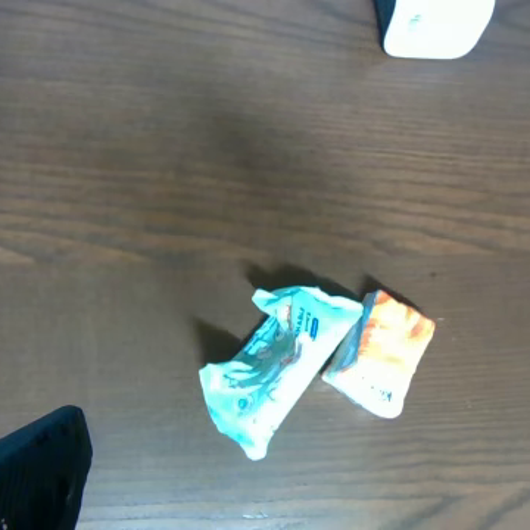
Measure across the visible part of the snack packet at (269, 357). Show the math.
Actual size ~ 10.8 cm
Opposite edges: (220, 430), (318, 288)
Size in pixels = sqrt((318 - 220)**2 + (430 - 288)**2) = 173 px
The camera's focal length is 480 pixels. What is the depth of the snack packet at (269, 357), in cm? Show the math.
Depth = focal length * actual size / size in pixels = 480 * 10.8 / 173 = 30.0 cm
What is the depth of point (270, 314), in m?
0.310
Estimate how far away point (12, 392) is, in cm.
29.8
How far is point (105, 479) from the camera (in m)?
0.296
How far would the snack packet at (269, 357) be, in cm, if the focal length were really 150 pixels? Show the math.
Depth = focal length * actual size / size in pixels = 150 * 10.8 / 173 = 9.4 cm
